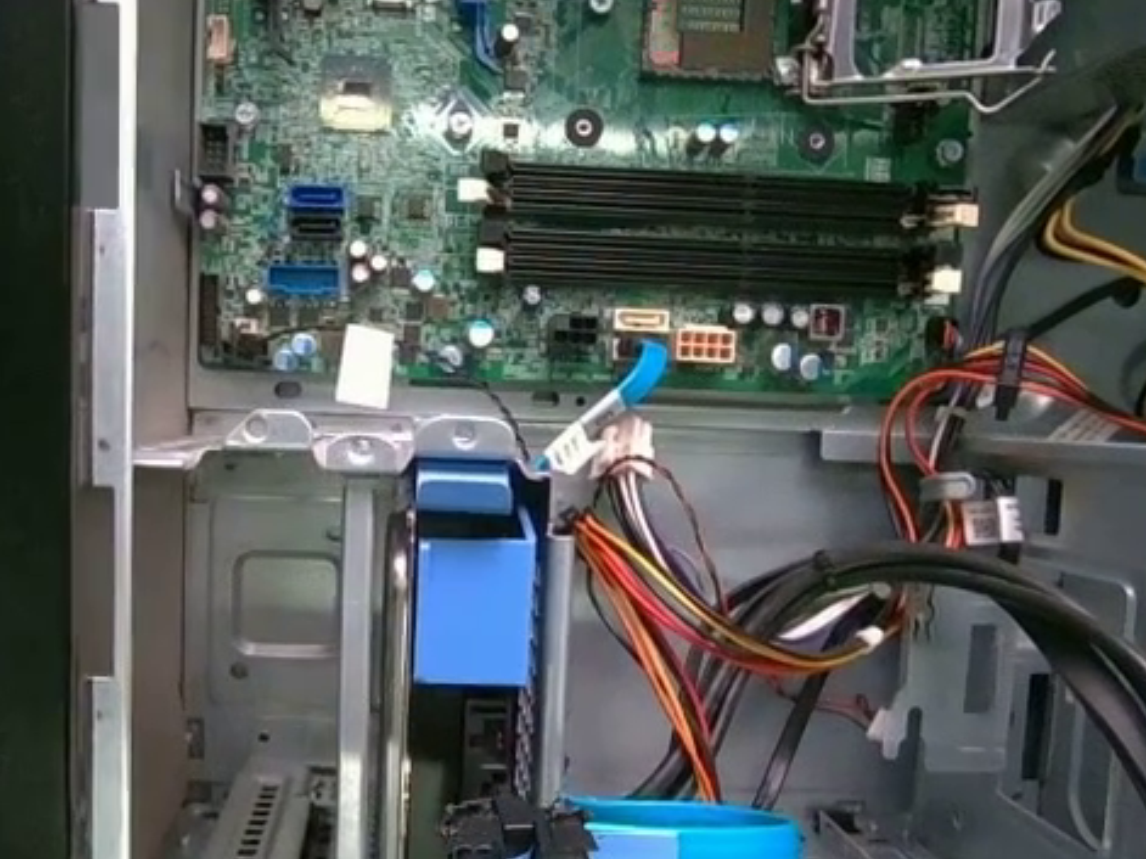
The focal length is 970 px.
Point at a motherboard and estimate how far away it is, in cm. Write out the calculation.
Position in the image: (512, 132)
Opposite edges: (198, 146), (967, 146)
Size in the image = 967 − 198 = 769 px
Actual size ≈ 24.5 cm
Depth = focal length × actual size / size in the image = 970 × 24.5 / 769 = 30.9 cm
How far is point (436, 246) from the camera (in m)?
0.306
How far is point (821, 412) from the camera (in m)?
0.326
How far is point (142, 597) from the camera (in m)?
0.266
